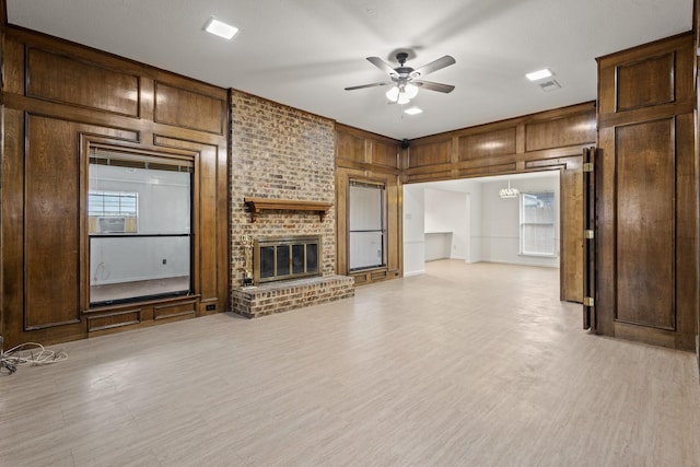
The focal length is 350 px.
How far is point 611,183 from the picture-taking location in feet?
12.8

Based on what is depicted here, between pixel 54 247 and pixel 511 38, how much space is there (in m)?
5.27

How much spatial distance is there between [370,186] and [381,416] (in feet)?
18.8

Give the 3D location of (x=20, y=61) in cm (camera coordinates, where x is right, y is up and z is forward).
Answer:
(-330, 172, 350)

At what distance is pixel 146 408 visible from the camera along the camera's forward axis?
241 centimetres

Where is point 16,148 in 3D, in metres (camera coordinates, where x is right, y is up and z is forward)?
(-3.30, 0.84, 3.46)

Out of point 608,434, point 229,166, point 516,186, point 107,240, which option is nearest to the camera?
point 608,434

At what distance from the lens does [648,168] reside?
371 centimetres

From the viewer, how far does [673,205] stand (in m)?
3.56

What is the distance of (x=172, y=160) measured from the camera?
15.1 ft

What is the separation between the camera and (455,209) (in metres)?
12.3

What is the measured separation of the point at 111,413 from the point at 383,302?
3.96 meters

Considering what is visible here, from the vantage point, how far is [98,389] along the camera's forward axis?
8.80ft

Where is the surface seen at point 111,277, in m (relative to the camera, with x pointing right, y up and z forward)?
(-2.91, -0.53, 4.27)

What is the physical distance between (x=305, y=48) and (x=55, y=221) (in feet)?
10.7

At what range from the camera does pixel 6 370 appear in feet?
9.98

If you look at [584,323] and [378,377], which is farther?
[584,323]

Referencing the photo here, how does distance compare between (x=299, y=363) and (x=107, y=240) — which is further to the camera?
(x=107, y=240)

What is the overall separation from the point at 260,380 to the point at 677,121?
4731mm

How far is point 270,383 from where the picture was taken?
279cm

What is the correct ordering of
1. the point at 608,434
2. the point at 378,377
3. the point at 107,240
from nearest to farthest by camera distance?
the point at 608,434
the point at 378,377
the point at 107,240

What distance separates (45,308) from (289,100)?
407 cm
